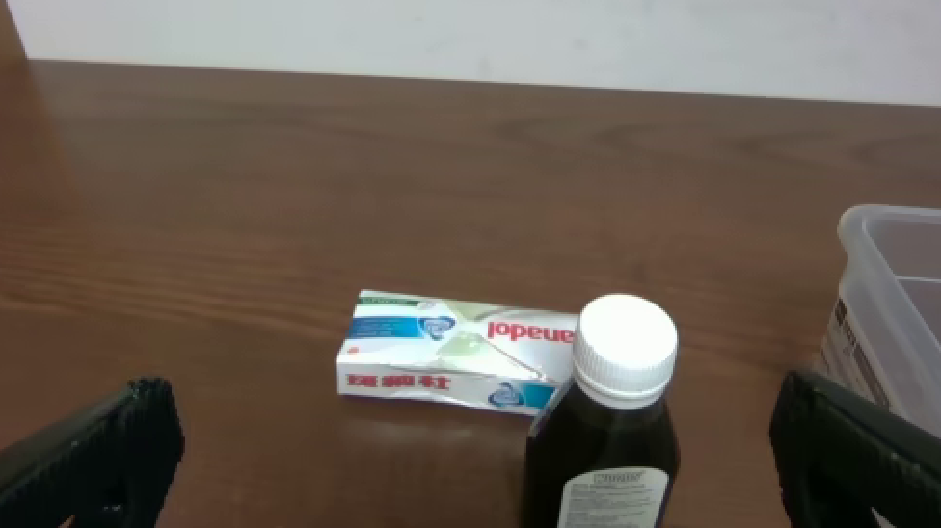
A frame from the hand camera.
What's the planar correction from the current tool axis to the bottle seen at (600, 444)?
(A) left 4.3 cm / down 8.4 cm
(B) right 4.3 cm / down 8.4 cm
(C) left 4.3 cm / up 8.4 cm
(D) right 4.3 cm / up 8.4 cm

B

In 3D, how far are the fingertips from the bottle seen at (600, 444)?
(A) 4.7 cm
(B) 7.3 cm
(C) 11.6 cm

C

